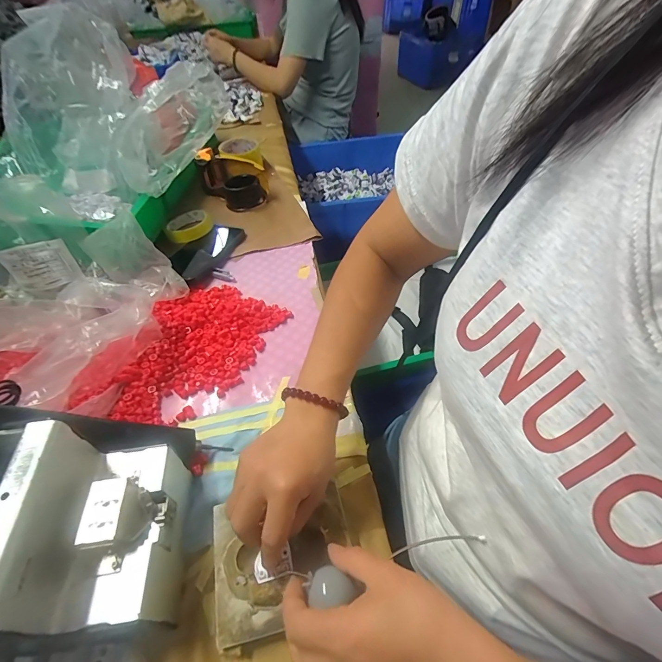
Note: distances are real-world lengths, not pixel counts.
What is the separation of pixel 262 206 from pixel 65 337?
0.443 meters

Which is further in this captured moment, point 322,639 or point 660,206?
point 322,639

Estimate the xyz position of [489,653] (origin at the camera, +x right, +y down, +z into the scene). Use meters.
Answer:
(0.087, 0.178, 0.201)

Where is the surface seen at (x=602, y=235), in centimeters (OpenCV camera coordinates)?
(11.3, -4.0, 15.1)

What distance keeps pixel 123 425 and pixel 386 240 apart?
12.21 inches

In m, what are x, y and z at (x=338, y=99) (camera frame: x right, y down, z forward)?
(0.029, -0.890, 1.395)

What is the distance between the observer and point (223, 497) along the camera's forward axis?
36.0cm

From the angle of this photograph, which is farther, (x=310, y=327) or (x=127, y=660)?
(x=310, y=327)

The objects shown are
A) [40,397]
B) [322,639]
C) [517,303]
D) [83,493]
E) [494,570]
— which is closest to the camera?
[517,303]

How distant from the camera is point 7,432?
270mm

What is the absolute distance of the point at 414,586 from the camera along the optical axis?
23.2 centimetres

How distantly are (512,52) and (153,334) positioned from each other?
1.513 feet

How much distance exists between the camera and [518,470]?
7.19 inches

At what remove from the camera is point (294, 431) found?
0.298 meters

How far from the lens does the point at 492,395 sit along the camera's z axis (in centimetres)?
19.5

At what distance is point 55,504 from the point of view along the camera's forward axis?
27.8cm

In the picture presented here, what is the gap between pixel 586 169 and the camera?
0.163 metres

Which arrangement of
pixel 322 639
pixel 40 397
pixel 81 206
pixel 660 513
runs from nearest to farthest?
pixel 660 513 → pixel 322 639 → pixel 40 397 → pixel 81 206

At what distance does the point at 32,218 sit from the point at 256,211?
0.352 m

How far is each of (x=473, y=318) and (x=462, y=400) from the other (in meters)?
0.049

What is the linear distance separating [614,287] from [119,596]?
0.343 metres

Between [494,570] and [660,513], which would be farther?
[494,570]

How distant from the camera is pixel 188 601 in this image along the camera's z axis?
304 mm
